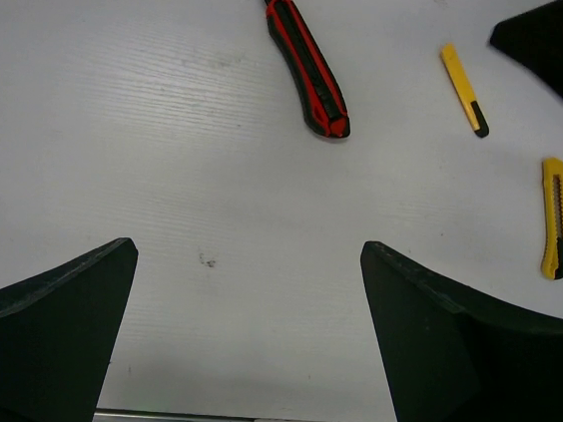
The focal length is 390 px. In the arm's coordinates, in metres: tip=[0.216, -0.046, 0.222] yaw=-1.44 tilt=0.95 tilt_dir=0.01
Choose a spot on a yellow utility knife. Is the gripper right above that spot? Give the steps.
Yellow utility knife: pixel (558, 254)
Where the gripper would land: (216, 235)
Gap right in the picture ≈ 0.352 m
Gap up in the picture ≈ -0.019 m
Picture right, in the arm's axes = (cos(yaw), sin(yaw)) = (cos(-1.44), sin(-1.44)) = (0.130, -0.991)
Picture up, in the arm's axes = (-sin(yaw), cos(yaw)) = (0.991, 0.130)
Move = gap right × picture right + gap up × picture up = 0.352 × (0.130, -0.991) + (-0.019) × (0.991, 0.130) = (0.027, -0.351) m
Target = tip + move = (0.216, -0.046) + (0.027, -0.351) = (0.243, -0.397) m
Distance to move = √(0.027² + (-0.351)²) = 0.352 m
Lined up (within 0.02 m)? 0.352 ≥ 0.02, so no
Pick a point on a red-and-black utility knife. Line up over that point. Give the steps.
Red-and-black utility knife: pixel (320, 95)
Where the gripper would land: (216, 235)
Gap right in the picture ≈ 0.093 m
Gap up in the picture ≈ 0.129 m
Picture right, in the arm's axes = (cos(yaw), sin(yaw)) = (cos(-1.44), sin(-1.44)) = (0.130, -0.991)
Picture up, in the arm's axes = (-sin(yaw), cos(yaw)) = (0.991, 0.130)
Move = gap right × picture right + gap up × picture up = 0.093 × (0.130, -0.991) + 0.129 × (0.991, 0.130) = (0.140, -0.075) m
Target = tip + move = (0.216, -0.046) + (0.140, -0.075) = (0.356, -0.121) m
Distance to move = √(0.140² + (-0.075)²) = 0.159 m
Lined up already (within 0.02 m)? 0.159 ≥ 0.02, so no
